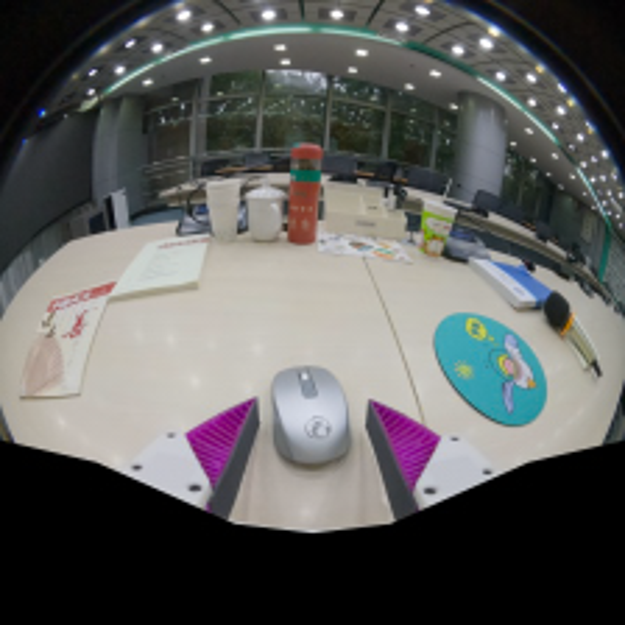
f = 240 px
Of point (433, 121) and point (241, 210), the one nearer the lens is point (241, 210).
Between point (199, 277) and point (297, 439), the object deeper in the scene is point (199, 277).
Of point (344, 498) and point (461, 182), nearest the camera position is point (344, 498).
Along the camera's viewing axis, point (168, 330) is 27.7cm out.
